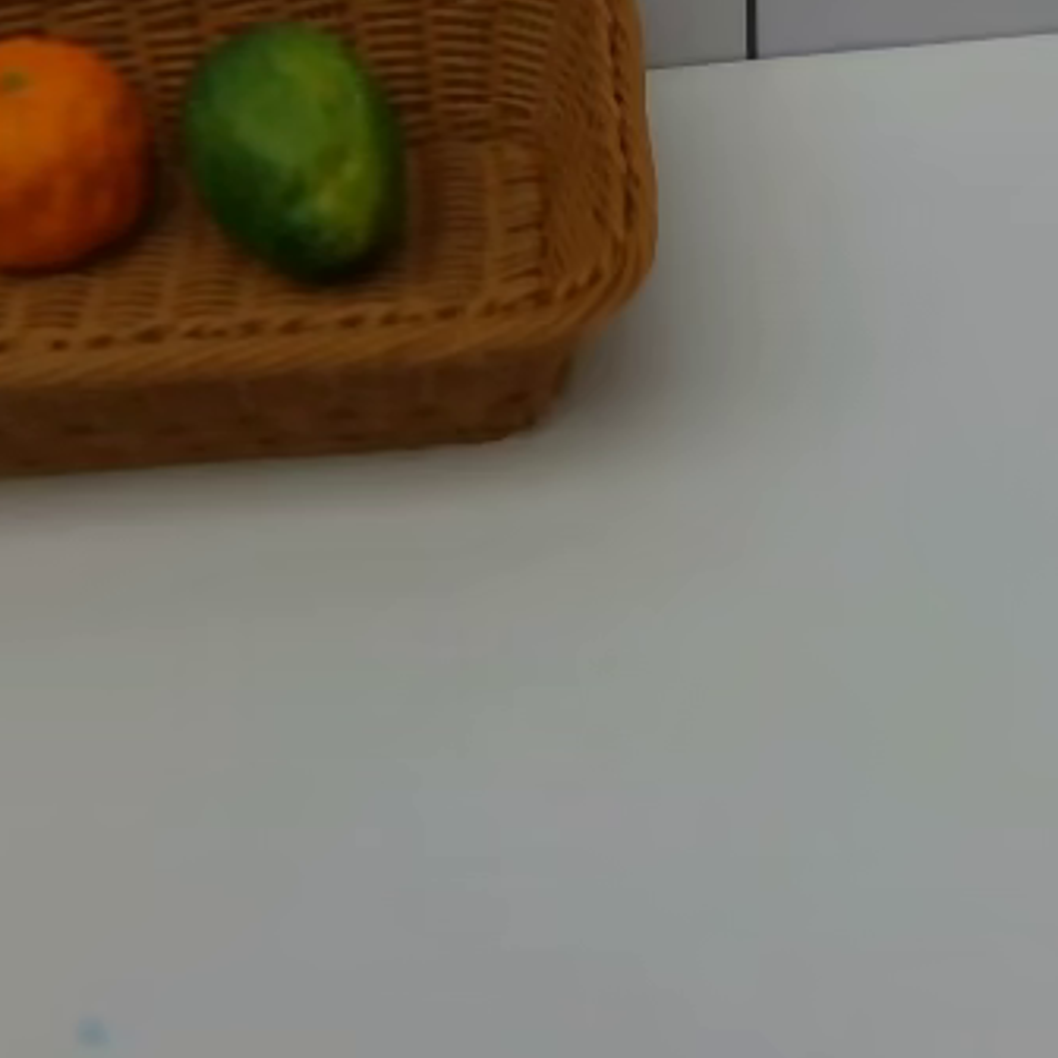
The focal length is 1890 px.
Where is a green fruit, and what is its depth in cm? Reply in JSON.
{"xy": [297, 146], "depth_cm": 55.6}
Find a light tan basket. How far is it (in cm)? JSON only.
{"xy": [121, 357], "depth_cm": 47.2}
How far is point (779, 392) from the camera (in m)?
0.544
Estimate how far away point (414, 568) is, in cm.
50.6
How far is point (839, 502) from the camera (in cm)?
51.1
